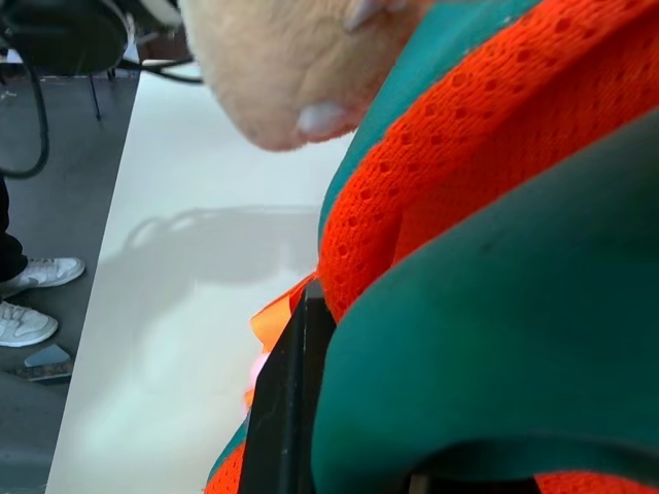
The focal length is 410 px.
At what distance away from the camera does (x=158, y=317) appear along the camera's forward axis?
11.37 inches

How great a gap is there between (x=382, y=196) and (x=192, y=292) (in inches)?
10.72

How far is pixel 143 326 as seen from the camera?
0.283 meters

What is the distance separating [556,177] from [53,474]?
0.285 metres

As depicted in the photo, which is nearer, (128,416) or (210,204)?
(128,416)

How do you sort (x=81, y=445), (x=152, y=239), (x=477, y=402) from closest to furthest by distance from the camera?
(x=477, y=402) < (x=81, y=445) < (x=152, y=239)

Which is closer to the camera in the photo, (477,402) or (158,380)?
(477,402)

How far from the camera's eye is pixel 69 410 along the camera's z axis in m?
0.245

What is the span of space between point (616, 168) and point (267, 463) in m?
0.059

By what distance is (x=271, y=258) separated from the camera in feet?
1.091

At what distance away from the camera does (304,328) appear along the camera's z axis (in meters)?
0.072

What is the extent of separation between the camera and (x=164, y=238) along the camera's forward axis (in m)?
0.339

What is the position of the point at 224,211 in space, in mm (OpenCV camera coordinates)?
(-89, -32, 366)

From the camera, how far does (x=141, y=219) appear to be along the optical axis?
0.353 m

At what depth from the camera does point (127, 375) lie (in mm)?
260

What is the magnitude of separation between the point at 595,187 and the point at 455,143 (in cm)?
1.8

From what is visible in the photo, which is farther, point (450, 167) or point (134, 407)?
point (134, 407)

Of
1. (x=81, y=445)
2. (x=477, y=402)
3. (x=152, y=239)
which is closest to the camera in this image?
(x=477, y=402)

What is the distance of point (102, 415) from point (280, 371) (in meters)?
0.231

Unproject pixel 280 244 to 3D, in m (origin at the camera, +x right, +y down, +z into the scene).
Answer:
(-0.036, -0.002, 0.344)

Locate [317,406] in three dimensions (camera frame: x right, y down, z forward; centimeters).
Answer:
(-0.1, 2.4, 6.1)

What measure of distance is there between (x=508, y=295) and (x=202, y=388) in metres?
0.248

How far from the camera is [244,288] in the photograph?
0.311 meters
